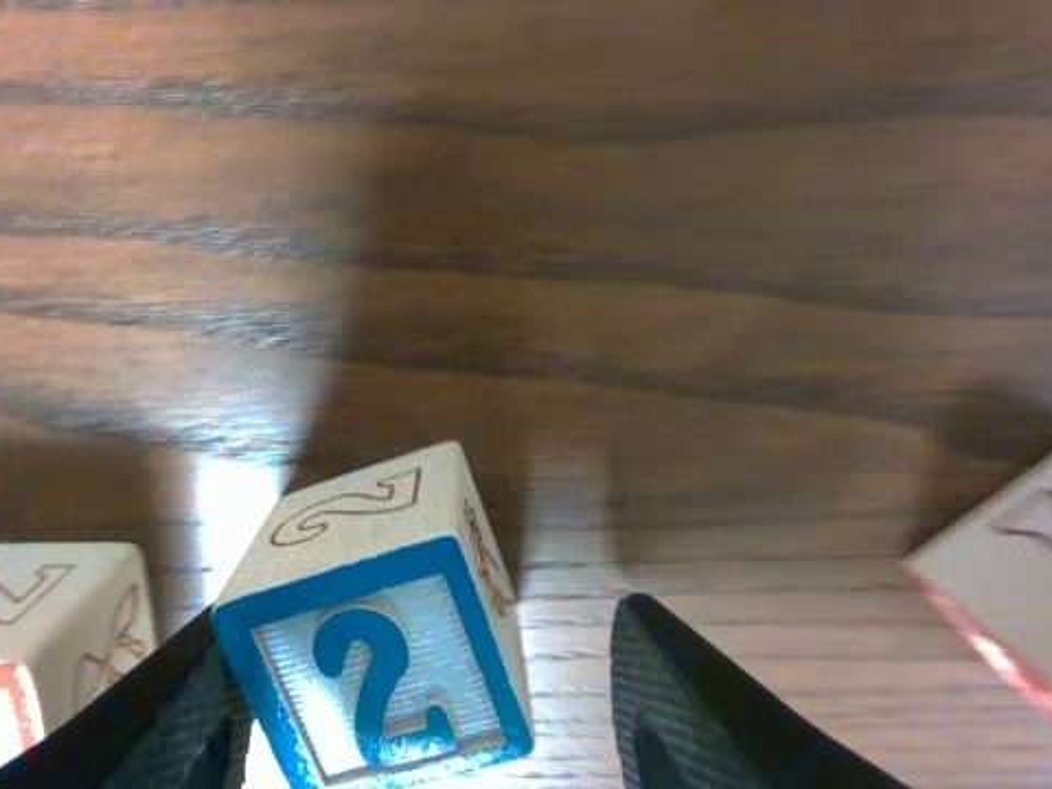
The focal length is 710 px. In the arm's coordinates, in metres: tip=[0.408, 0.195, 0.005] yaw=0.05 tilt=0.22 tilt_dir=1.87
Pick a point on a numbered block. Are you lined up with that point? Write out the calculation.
Numbered block: pixel (364, 605)
Spot straight below the gripper: (421, 652)
Gap right in the image ≈ -0.005 m
Gap up in the image ≈ 0.014 m
Image right, in the arm's axes = (cos(yaw), sin(yaw)) = (cos(0.05), sin(0.05)) = (0.999, 0.050)
Image up, in the arm's axes = (-sin(yaw), cos(yaw)) = (-0.050, 0.999)
Move = gap right × image right + gap up × image up = -0.005 × (0.999, 0.050) + 0.014 × (-0.050, 0.999) = (-0.006, 0.014) m
Goal = tip + move = (0.408, 0.195) + (-0.006, 0.014) = (0.402, 0.209) m
Length of the move = √((-0.006)² + 0.014²) = 0.015 m
Lined up (within 0.02 m)? 0.015 < 0.02, so yes
